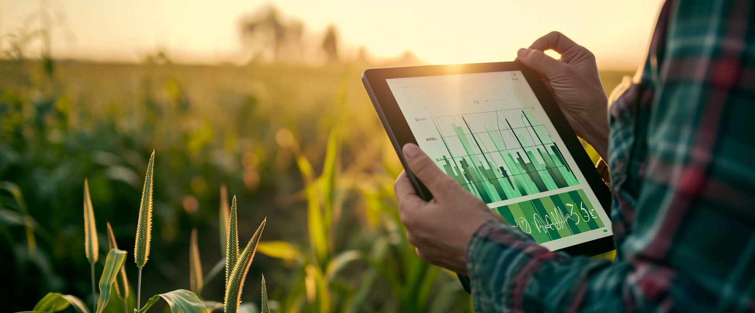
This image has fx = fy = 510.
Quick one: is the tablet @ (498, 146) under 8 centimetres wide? Nope
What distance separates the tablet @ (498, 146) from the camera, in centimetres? ~51.3 centimetres
